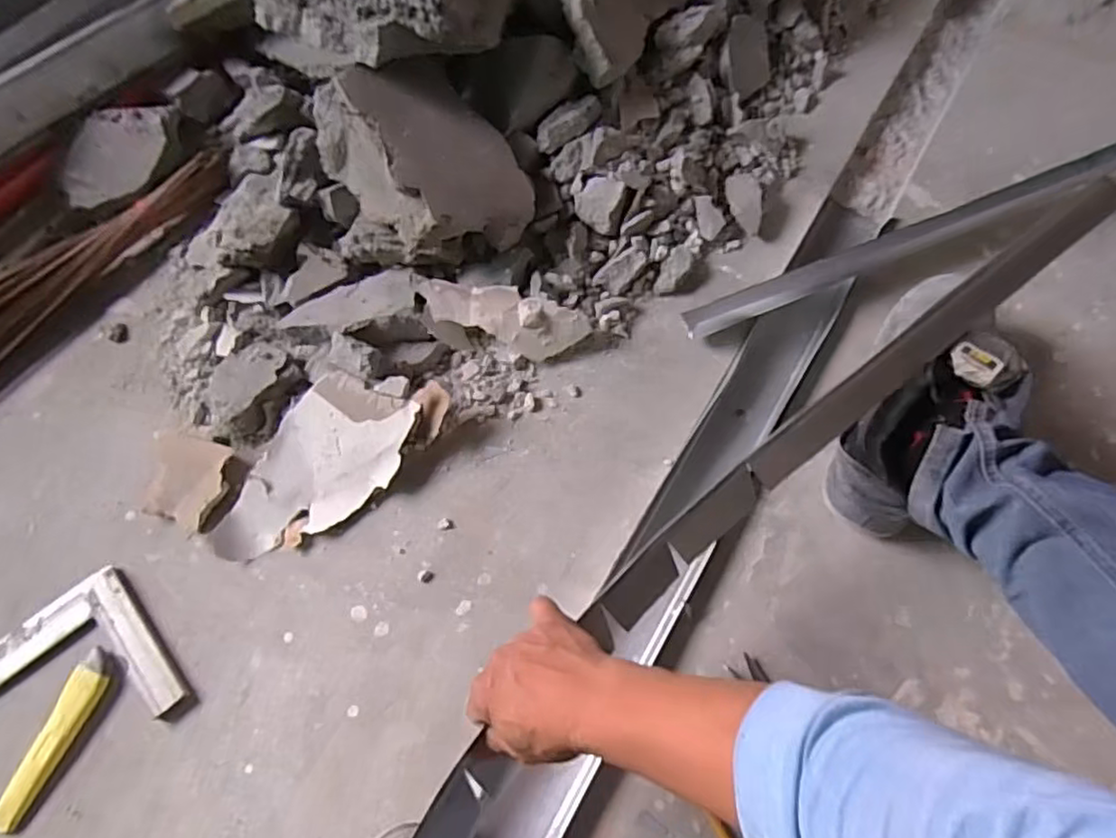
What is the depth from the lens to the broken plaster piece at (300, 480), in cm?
68.3
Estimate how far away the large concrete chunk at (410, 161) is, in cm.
76.1
